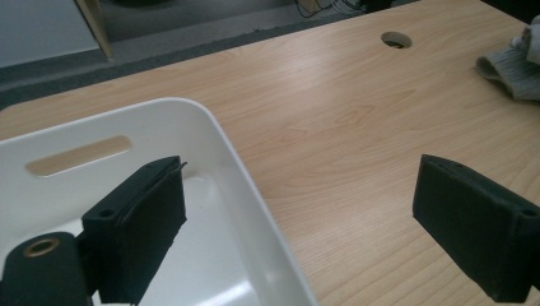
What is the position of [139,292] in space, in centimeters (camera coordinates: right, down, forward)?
(-3.3, 3.5, 6.9)

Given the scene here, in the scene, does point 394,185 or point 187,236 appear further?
point 394,185

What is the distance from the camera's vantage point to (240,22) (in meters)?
1.556

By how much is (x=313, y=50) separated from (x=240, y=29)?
123.5 cm

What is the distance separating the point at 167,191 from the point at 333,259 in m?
0.192

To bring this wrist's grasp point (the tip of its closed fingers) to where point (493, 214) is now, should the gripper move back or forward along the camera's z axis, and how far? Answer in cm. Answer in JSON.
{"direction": "back", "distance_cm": 4.7}

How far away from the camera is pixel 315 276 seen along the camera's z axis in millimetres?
226

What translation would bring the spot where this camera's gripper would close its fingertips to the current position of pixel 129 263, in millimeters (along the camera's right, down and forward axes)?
(-43, 18, -49)

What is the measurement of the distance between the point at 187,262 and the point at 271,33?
146.7 cm

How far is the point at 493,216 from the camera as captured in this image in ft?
0.217

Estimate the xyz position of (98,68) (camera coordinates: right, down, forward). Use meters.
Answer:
(-0.804, -0.395, 1.282)

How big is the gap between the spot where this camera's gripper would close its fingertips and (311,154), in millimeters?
188

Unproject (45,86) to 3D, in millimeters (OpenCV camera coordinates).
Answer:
(-992, -293, 1204)

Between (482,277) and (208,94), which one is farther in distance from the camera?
(208,94)

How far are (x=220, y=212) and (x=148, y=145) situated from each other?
0.284 feet

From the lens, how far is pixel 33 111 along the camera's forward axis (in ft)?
1.058

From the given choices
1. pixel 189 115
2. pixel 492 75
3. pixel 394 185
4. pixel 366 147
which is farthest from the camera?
pixel 492 75

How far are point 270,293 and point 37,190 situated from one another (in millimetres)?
201

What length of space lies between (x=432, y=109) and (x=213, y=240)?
306 mm

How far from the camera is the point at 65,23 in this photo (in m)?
1.151

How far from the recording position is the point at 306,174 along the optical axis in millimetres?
285

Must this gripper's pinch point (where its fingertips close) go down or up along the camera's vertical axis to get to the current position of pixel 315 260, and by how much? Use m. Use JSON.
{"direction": "down", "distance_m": 0.084}

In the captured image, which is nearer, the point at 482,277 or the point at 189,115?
the point at 482,277

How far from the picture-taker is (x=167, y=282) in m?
0.220

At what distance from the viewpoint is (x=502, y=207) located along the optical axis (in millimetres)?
64

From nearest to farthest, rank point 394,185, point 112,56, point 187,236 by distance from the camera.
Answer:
point 187,236, point 394,185, point 112,56

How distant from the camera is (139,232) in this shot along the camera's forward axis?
0.222 ft
